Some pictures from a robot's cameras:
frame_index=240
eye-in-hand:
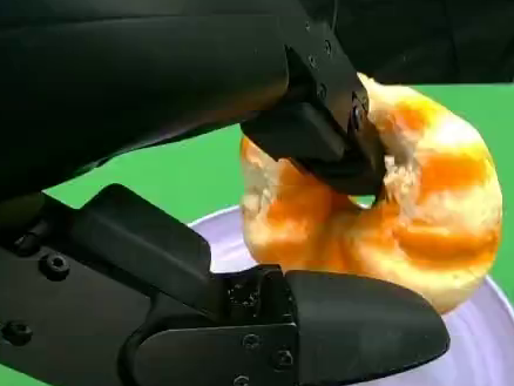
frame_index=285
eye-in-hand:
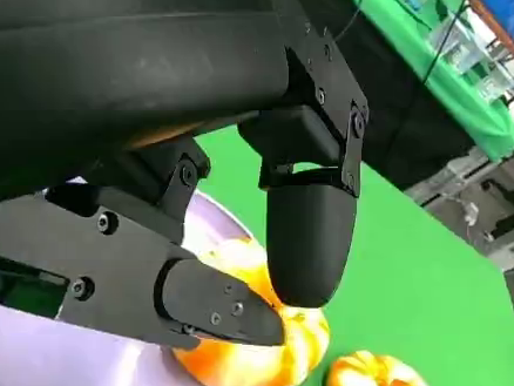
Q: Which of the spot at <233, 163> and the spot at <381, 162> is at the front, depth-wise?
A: The spot at <233, 163>
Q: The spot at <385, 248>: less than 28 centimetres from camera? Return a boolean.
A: False
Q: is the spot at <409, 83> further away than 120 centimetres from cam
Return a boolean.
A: False
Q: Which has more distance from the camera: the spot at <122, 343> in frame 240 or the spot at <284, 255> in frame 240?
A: The spot at <284, 255> in frame 240
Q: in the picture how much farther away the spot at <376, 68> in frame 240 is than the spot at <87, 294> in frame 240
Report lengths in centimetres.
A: 75.0 centimetres
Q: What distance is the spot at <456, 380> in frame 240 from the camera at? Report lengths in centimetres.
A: 20.4 centimetres
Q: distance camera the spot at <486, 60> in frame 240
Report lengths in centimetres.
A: 82.7 centimetres
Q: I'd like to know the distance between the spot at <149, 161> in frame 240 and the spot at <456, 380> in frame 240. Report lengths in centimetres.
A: 28.4 centimetres
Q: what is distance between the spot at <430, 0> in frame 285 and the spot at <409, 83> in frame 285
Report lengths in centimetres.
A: 31.2 centimetres
